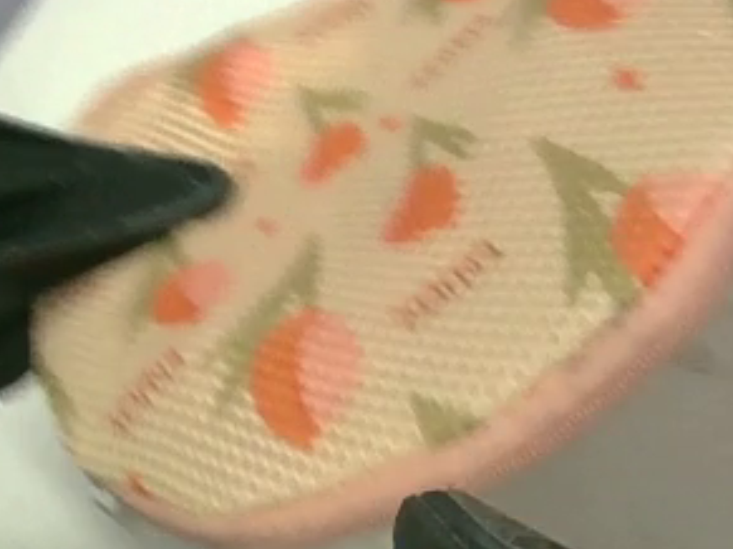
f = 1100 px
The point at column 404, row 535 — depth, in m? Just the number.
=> 0.151
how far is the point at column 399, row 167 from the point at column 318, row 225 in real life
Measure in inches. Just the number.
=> 0.8
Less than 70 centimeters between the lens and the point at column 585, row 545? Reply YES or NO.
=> YES
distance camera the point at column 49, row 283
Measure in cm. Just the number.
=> 26.0
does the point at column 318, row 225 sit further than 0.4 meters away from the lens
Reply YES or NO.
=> NO
